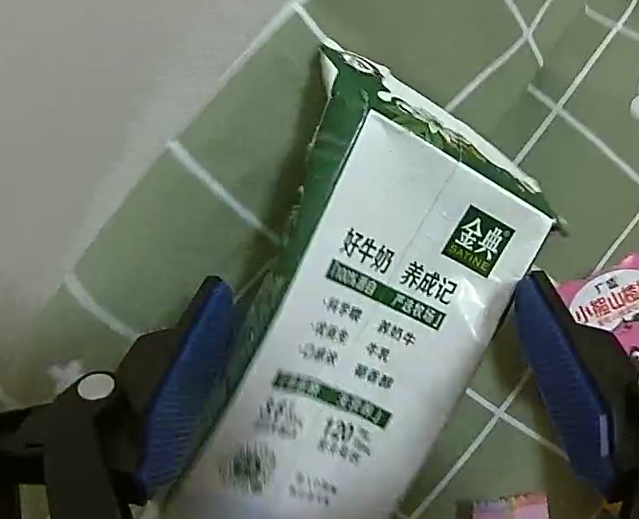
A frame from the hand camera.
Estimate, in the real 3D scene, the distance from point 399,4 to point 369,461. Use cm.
Around 11.3 centimeters
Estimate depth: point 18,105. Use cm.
Around 10.4 centimeters
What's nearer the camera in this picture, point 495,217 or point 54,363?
Point 495,217
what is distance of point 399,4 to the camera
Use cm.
Around 12.2 centimeters
